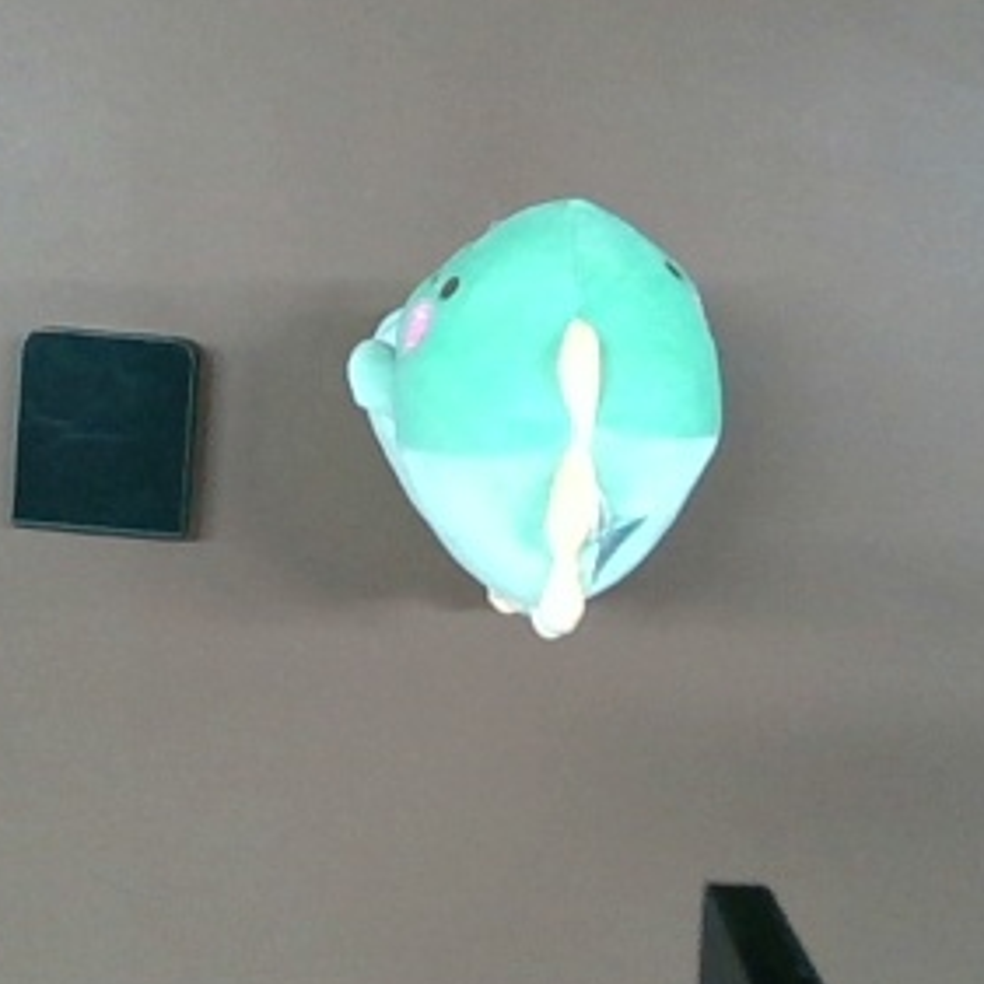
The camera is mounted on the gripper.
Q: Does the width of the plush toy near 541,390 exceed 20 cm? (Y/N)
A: N
